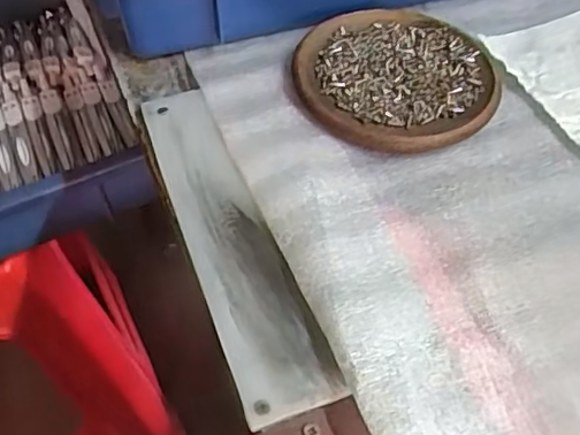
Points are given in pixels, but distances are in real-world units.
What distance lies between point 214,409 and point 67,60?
2.213 ft

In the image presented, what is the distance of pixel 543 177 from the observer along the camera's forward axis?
342 millimetres

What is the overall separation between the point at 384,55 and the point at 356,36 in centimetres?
2.3

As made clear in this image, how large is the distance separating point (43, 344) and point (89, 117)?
0.693 ft

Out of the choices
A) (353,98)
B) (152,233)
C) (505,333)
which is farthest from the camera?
(152,233)

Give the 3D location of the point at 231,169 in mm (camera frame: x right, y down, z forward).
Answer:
(-30, -25, 338)

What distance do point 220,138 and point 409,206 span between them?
4.19 inches

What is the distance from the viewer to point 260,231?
0.32 m

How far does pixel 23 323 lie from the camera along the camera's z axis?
1.841ft

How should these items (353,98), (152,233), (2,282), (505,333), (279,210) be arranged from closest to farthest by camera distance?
(505,333), (279,210), (353,98), (2,282), (152,233)

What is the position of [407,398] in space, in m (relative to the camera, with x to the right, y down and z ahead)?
(0.046, 0.071, 0.255)

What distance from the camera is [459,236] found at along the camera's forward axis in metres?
0.32

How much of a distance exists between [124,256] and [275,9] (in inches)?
28.91

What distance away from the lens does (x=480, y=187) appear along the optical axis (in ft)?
1.11

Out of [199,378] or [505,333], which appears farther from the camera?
[199,378]

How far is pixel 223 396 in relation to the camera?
3.553 feet

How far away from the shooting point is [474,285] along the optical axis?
29.8 cm

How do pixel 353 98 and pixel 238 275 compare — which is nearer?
pixel 238 275

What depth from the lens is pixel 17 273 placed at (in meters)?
0.53

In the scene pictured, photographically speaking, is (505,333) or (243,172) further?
(243,172)

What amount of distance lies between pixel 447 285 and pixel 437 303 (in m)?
0.01

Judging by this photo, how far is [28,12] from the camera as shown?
63.2 cm

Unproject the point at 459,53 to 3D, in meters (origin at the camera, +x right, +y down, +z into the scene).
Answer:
(0.100, -0.097, 0.385)
